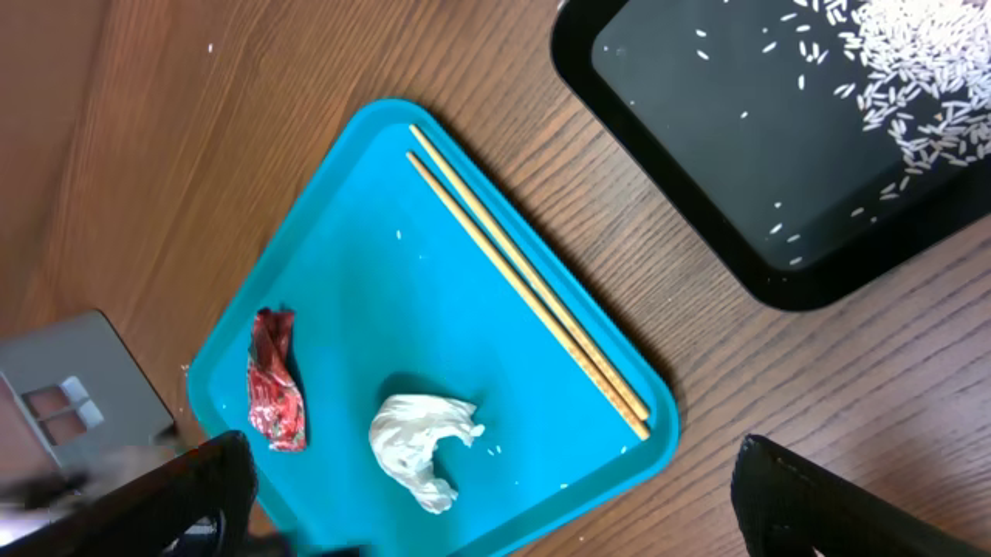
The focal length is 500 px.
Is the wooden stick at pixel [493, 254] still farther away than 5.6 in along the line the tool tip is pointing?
Yes
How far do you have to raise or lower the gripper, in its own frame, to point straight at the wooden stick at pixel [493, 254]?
0.054 m down
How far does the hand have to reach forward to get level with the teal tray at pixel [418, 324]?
0.257 m
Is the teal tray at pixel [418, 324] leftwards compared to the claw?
Yes
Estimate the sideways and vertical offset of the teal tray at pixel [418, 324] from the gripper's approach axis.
0.056 m left and 0.118 m down
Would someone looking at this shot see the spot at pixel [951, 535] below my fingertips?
Yes
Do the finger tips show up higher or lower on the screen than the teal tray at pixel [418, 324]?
Lower
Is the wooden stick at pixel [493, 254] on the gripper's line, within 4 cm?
No
